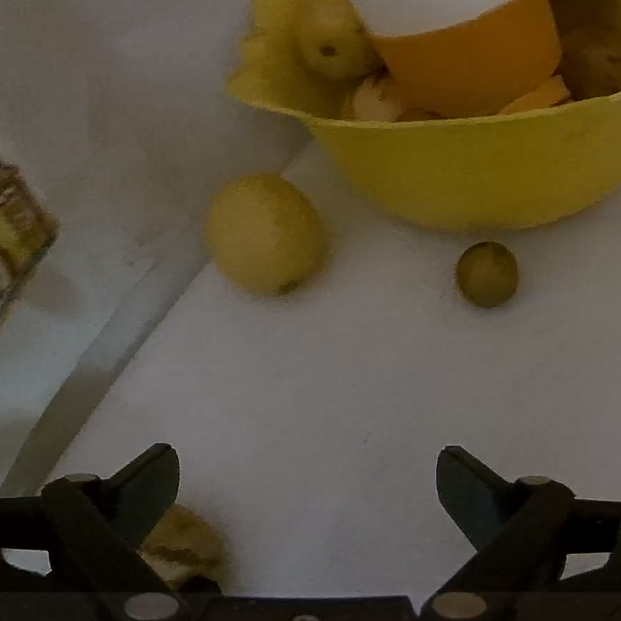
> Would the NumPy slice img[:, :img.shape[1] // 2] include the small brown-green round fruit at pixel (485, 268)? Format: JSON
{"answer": "no"}
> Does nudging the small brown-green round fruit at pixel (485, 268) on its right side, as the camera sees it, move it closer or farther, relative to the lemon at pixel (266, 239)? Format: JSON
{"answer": "closer"}
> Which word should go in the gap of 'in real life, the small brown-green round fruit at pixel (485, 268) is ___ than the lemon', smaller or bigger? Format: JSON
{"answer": "smaller"}
